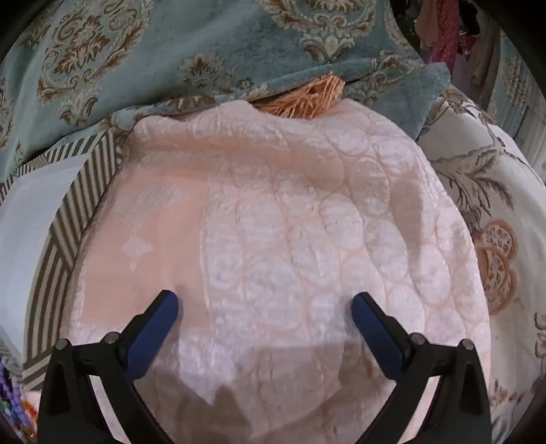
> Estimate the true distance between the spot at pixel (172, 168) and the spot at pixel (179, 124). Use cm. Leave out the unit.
3.7
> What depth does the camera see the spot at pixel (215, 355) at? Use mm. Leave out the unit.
91
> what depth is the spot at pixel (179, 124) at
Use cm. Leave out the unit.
14.3
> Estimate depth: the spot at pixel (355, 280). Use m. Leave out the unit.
0.111
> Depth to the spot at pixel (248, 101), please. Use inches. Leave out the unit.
6.7
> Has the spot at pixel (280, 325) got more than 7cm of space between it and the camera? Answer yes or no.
Yes
